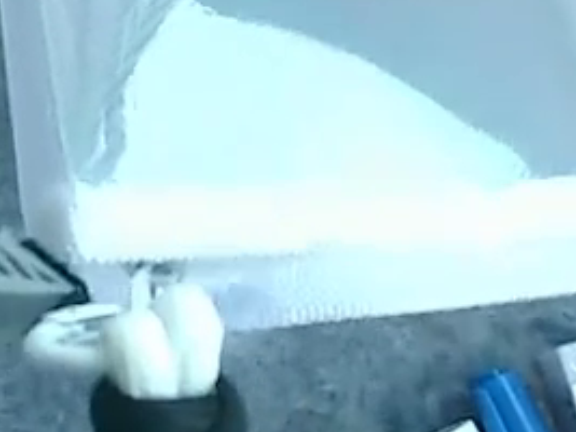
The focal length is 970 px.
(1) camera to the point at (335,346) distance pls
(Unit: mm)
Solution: Roughly 224 mm from the viewpoint.
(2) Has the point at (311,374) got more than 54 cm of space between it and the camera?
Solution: Nope
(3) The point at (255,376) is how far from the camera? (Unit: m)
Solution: Maybe 0.220 m.
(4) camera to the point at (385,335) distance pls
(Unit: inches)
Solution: The camera is 8.9 in from the point at (385,335).
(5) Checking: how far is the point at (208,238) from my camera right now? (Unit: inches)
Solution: Approximately 5.8 in.
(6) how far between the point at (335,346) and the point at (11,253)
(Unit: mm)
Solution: Estimated: 113 mm.
